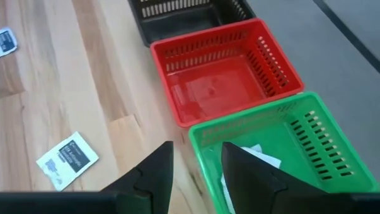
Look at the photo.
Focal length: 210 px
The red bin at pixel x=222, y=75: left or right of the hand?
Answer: right
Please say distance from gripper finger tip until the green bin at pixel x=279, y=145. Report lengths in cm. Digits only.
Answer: 19.0
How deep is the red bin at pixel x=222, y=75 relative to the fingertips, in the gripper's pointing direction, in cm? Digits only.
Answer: 20.1
